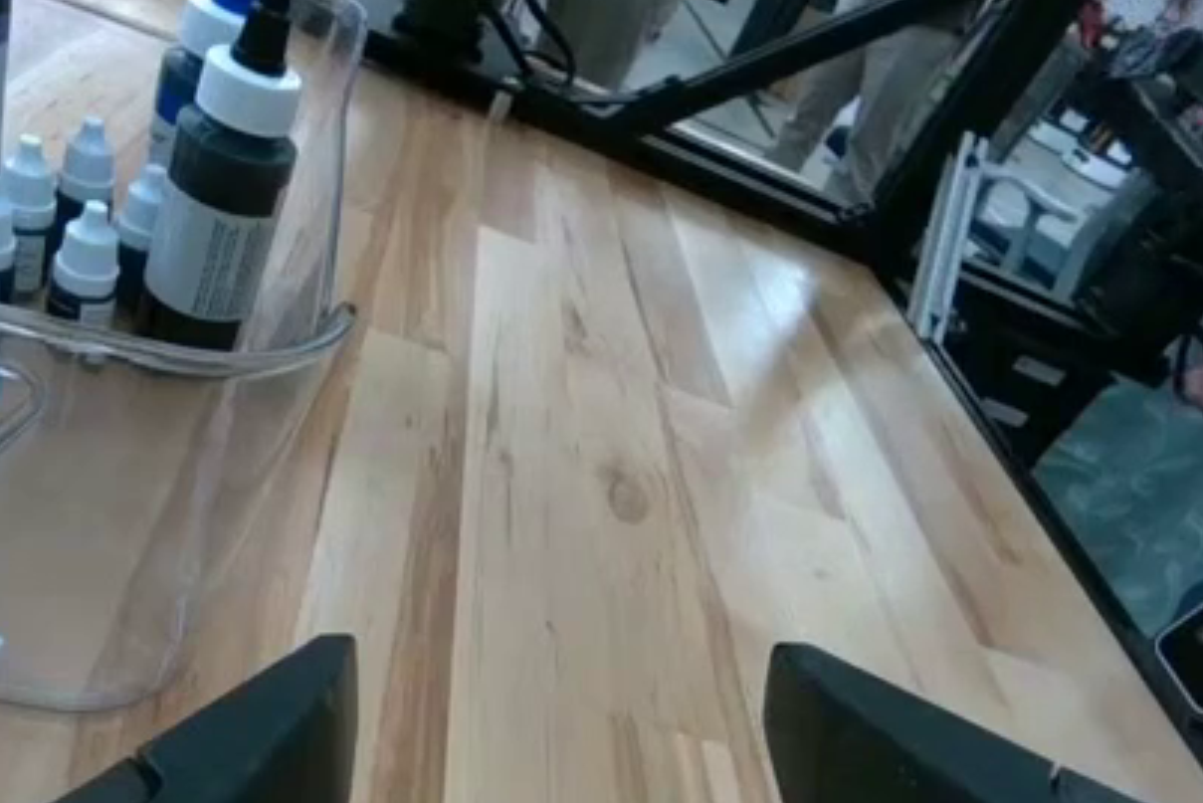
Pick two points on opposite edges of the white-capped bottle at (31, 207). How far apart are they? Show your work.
Physical span ~ 4.6 cm
Edges: (24, 135), (39, 287)
Apparent span = sqrt((39 - 24)**2 + (287 - 135)**2) = 153 px
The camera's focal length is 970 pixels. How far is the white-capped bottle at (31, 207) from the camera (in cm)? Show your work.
Distance from the camera = focal length * physical span / apparent span = 970 * 4.6 / 153 = 29.2 cm
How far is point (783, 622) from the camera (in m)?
0.346
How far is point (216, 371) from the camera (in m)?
0.150
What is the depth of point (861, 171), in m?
0.775
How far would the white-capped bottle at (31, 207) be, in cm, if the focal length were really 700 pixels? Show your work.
Distance from the camera = focal length * physical span / apparent span = 700 * 4.6 / 153 = 21.0 cm
